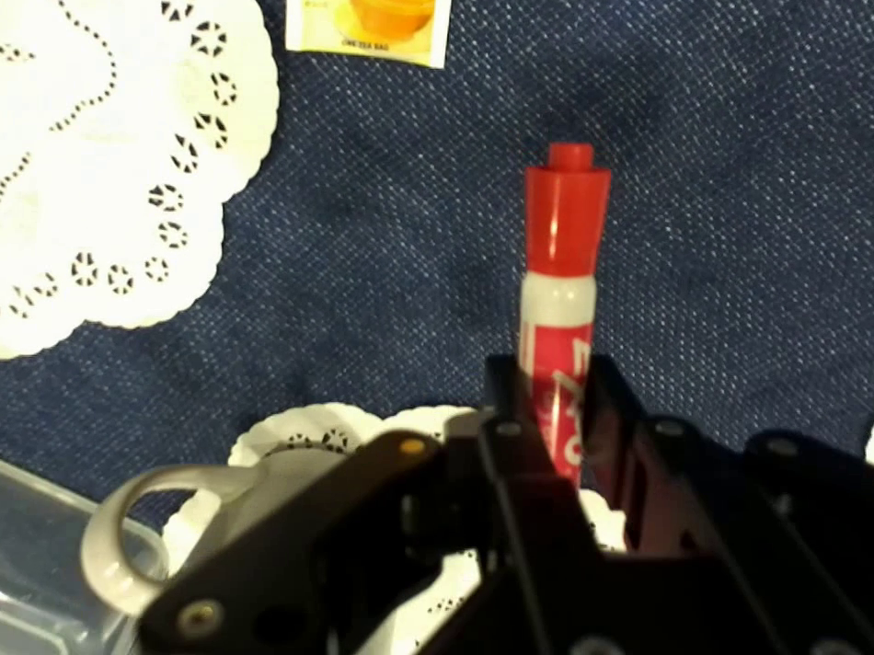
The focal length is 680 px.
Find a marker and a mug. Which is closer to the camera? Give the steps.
Marker: pixel (569, 187), depth ≈ 14.3 cm
Mug: pixel (254, 490), depth ≈ 27.1 cm
Comparison: 14.3 < 27.1
Answer: marker
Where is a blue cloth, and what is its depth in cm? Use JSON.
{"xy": [793, 113], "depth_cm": 23.8}
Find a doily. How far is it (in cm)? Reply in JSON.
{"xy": [53, 118], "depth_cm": 25.5}
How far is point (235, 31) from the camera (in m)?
0.23
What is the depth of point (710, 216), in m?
0.26
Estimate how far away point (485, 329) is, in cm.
27.8
